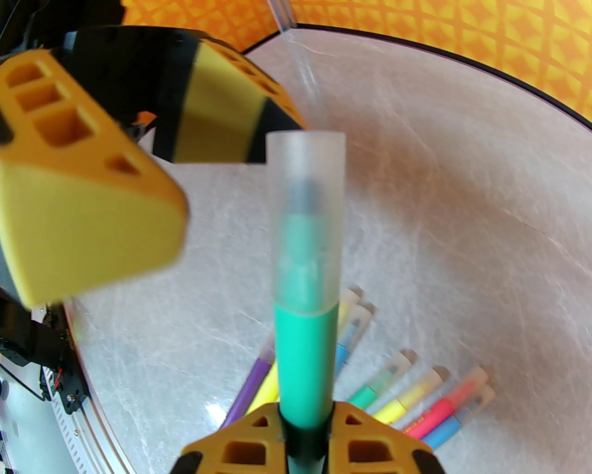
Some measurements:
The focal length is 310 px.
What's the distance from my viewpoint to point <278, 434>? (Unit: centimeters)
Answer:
7.1 cm
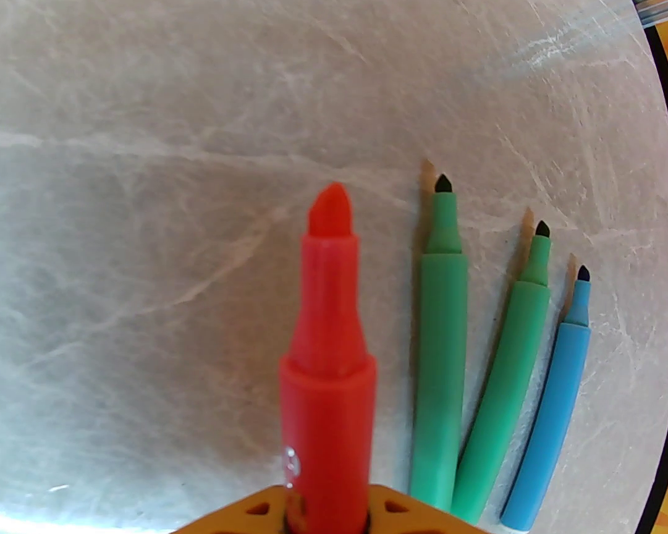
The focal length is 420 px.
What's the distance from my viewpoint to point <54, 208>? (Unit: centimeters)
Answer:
9.4 cm
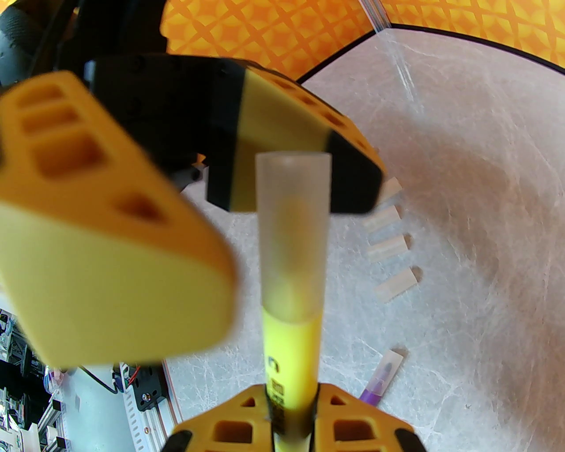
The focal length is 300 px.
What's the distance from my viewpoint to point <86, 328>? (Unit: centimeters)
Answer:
2.9 cm
